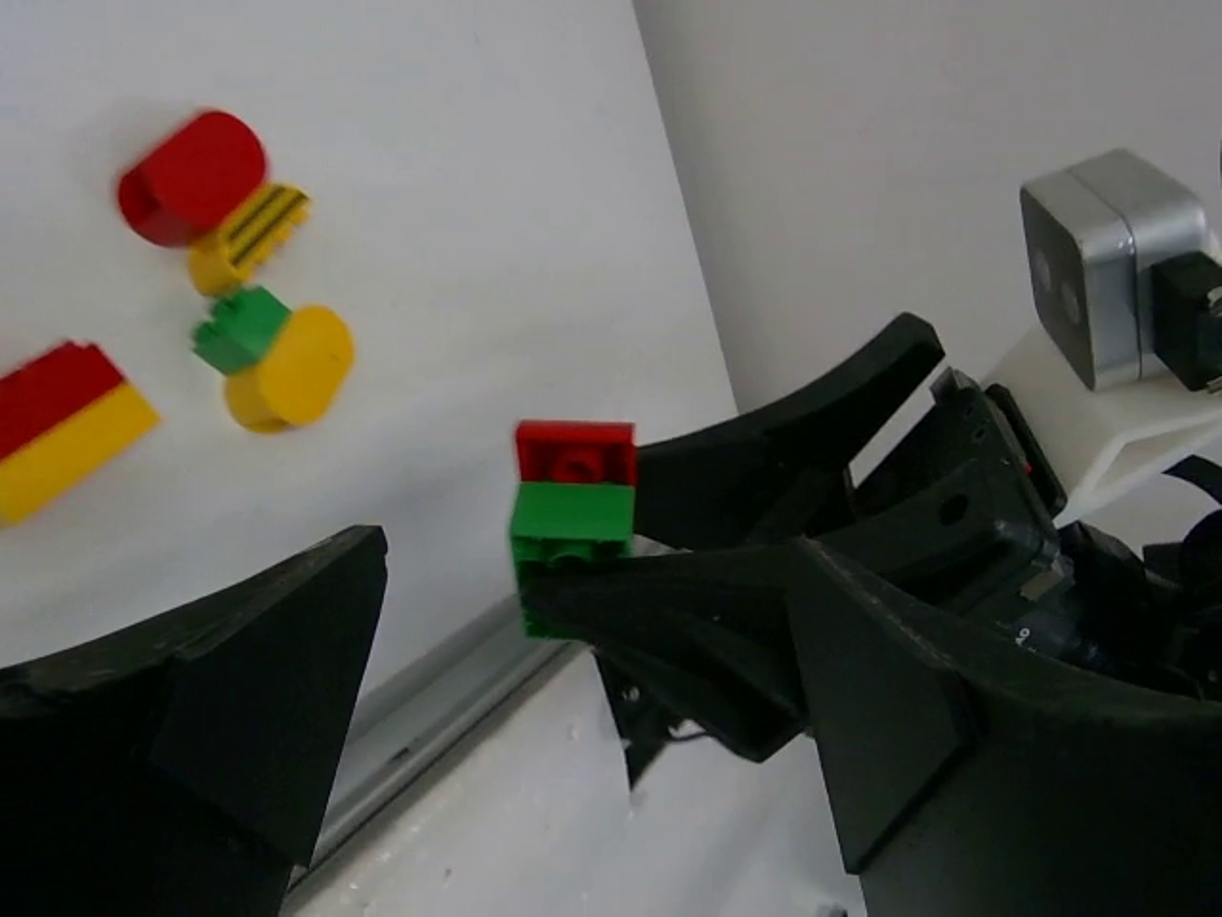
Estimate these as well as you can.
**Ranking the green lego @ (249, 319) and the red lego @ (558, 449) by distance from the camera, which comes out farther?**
the green lego

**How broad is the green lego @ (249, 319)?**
1.3 inches

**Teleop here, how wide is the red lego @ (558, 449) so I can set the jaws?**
0.6 inches

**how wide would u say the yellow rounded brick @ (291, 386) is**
1.5 inches

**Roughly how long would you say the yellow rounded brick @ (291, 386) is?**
2.6 inches

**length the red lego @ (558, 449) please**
1.2 inches

